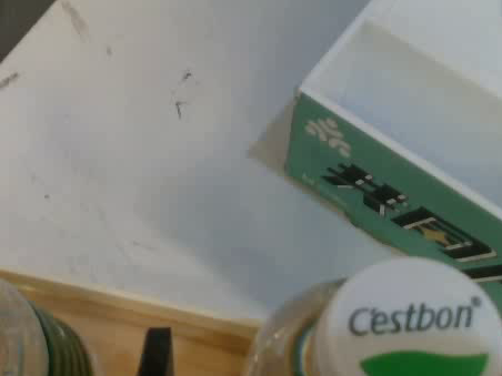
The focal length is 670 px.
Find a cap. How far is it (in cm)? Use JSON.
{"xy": [411, 341], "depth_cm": 12.0}
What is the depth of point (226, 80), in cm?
36.0
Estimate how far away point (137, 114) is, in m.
0.357
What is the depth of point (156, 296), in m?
0.325
